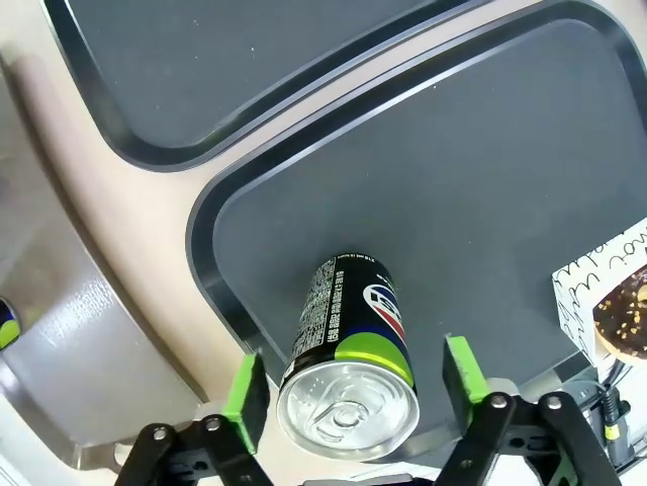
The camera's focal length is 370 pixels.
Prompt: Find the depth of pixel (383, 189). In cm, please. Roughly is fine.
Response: 21 cm.

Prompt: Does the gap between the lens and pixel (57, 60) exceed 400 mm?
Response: No.

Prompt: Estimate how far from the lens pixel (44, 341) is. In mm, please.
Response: 273 mm.

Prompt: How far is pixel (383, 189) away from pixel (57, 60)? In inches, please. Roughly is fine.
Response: 10 in.

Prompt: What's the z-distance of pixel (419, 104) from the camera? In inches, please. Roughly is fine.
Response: 8 in.

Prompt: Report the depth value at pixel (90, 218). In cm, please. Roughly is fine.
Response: 23 cm.

